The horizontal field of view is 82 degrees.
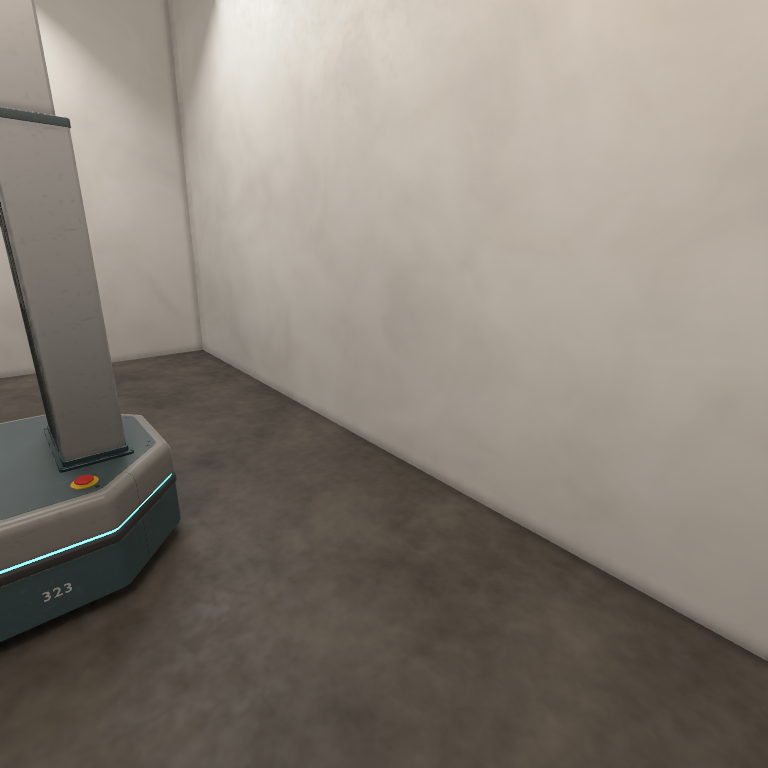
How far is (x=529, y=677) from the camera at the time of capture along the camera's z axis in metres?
0.803

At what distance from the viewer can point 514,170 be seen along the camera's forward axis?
104.2 cm

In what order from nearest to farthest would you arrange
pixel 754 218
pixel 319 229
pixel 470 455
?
pixel 754 218
pixel 470 455
pixel 319 229

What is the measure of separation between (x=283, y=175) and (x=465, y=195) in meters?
0.939

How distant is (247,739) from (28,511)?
55.0 centimetres

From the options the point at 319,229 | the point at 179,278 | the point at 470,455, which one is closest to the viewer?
the point at 470,455

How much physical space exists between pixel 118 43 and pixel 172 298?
1.259 metres

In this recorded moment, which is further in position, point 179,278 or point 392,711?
point 179,278

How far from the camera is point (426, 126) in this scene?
47.42 inches

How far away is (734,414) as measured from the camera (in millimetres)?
816

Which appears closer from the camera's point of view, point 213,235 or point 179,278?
point 213,235

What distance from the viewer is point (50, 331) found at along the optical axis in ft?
2.782

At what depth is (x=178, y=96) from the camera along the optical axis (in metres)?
2.366

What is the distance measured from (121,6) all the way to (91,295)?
2186mm

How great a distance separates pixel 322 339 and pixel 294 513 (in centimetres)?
77.6

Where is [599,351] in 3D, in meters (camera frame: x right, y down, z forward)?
(0.482, -0.073, 0.976)

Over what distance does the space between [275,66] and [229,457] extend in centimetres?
147.9

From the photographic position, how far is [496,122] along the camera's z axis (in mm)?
1052

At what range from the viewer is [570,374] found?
103.6cm

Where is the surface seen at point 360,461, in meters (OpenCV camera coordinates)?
(-0.083, 0.272, 1.535)

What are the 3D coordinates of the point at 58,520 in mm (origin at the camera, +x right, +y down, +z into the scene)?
(-598, 251, 803)

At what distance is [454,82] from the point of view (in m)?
1.115
